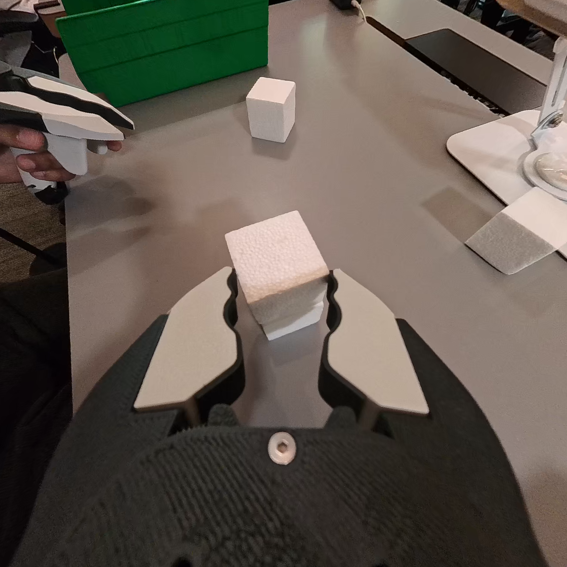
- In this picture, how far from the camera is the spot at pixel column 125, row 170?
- 31.5 cm.
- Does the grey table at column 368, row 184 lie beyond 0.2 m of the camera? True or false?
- True.
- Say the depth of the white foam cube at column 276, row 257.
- 13.4 cm.
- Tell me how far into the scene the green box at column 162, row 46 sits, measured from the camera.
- 33.5 cm.
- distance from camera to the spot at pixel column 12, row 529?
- 20.5 cm.
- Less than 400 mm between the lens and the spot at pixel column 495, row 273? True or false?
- True.
